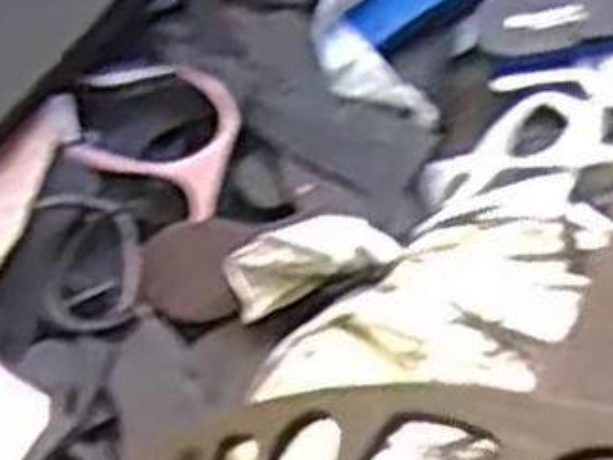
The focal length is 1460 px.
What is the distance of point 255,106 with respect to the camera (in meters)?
1.310

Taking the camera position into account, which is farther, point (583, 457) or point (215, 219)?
point (215, 219)

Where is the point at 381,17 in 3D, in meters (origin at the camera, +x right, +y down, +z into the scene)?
(0.067, -0.189, 1.314)

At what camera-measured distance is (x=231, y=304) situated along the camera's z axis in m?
1.268

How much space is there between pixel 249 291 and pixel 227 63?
0.711ft

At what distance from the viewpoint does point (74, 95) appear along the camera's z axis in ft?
4.306

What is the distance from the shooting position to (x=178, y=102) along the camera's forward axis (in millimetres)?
1320

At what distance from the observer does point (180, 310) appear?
1.283 metres

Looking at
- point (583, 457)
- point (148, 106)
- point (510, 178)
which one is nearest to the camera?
point (583, 457)

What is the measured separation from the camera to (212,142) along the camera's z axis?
1.312 meters

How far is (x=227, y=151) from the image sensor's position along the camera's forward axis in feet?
4.299

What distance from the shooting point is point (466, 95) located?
1.276 m

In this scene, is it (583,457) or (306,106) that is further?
(306,106)

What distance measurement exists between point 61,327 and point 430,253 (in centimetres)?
33.9

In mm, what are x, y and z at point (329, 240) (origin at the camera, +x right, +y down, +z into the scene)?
(18, 9, 1200)

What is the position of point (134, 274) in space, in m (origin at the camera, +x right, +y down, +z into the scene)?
(-0.153, 0.040, 1.295)

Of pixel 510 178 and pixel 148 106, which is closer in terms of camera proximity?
pixel 510 178

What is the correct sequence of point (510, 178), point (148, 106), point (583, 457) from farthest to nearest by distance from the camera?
point (148, 106)
point (510, 178)
point (583, 457)

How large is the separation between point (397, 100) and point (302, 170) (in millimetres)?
102

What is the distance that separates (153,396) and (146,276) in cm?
11.2

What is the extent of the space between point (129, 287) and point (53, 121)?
0.166 meters

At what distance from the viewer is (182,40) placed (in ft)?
4.470

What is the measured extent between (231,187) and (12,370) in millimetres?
253
